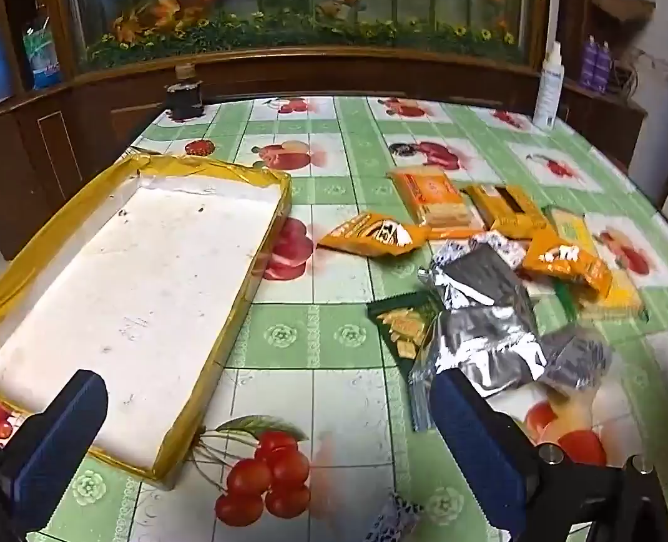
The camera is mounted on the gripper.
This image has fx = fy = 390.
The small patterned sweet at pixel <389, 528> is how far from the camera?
157 mm

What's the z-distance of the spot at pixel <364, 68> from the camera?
1197 mm

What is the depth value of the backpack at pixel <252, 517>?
I can't answer that: there isn't a backpack in the photo.

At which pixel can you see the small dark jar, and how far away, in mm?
<185, 95>, 553 mm

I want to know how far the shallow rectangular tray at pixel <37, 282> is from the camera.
251 mm

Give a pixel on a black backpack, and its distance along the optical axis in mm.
I can't find the black backpack in this picture.

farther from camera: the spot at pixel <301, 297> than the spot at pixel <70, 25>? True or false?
false

